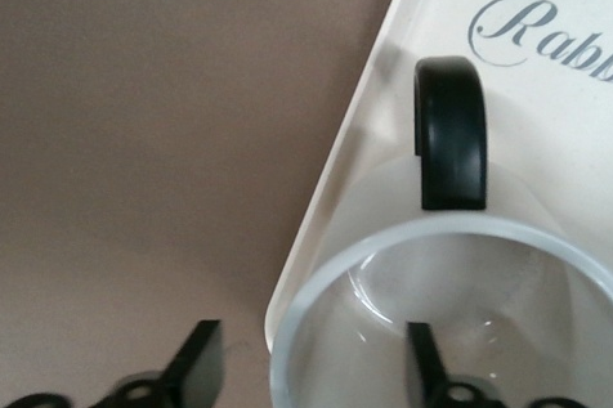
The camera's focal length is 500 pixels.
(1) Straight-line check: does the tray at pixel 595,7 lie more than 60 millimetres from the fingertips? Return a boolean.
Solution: True
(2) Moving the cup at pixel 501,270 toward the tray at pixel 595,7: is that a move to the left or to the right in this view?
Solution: Right
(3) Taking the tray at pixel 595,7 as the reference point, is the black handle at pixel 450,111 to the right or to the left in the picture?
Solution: Left
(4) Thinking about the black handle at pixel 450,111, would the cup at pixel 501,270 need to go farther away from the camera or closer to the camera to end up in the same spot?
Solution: Closer
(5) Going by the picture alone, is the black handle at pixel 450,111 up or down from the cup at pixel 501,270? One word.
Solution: Up
